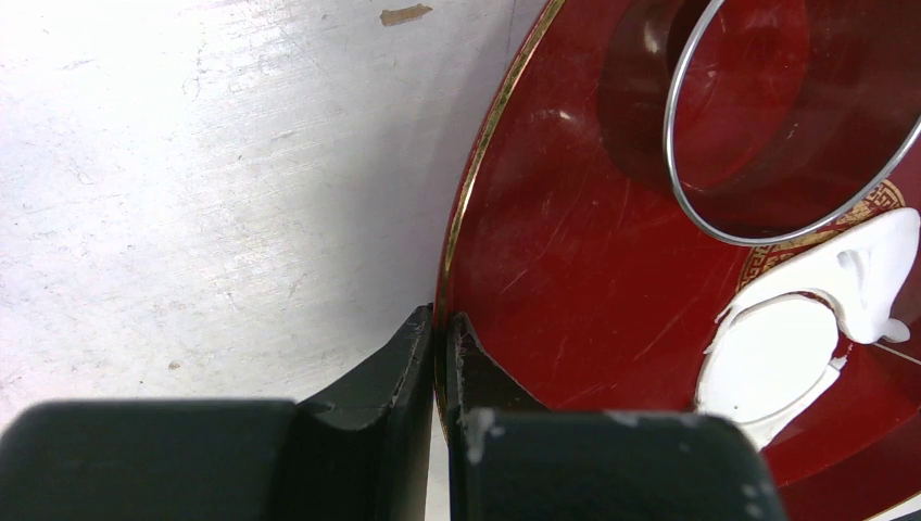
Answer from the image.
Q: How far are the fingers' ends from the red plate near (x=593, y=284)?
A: 51 mm
